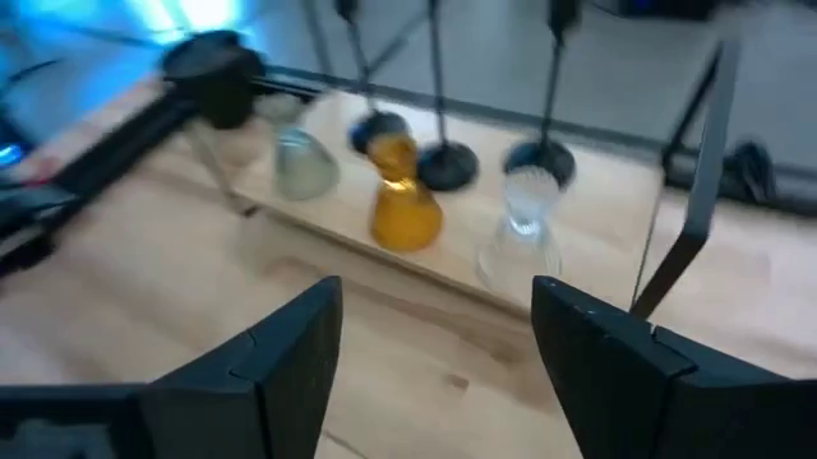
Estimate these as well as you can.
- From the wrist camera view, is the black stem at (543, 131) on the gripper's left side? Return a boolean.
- false
